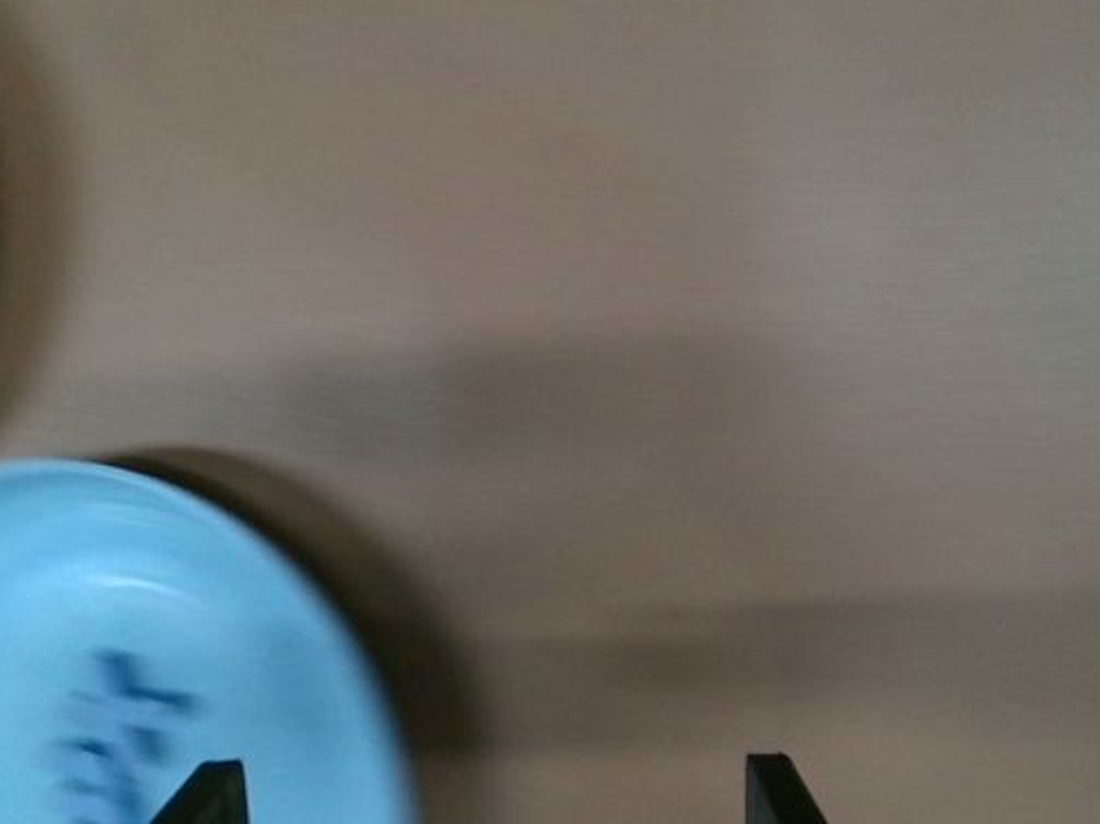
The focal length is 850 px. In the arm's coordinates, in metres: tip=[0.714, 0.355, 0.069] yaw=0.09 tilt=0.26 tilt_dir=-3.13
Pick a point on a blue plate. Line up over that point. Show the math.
Blue plate: at (73, 632)
Spot straight below the gripper: (577, 657)
Offset right in the image ≈ -0.160 m
Offset up in the image ≈ -0.002 m
Image right, in the arm's axes = (cos(yaw), sin(yaw)) = (cos(0.09), sin(0.09)) = (0.996, 0.090)
Image up, in the arm's axes = (-sin(yaw), cos(yaw)) = (-0.090, 0.996)
Move = offset right × image right + offset up × image up = -0.160 × (0.996, 0.090) + (-0.002) × (-0.090, 0.996) = (-0.159, -0.016) m
New position = tip + move = (0.714, 0.355) + (-0.159, -0.016) = (0.555, 0.339) m
Distance to move = √((-0.159)² + (-0.016)²) = 0.160 m
Lined up already (within 0.02 m)? 0.160 ≥ 0.02, so no
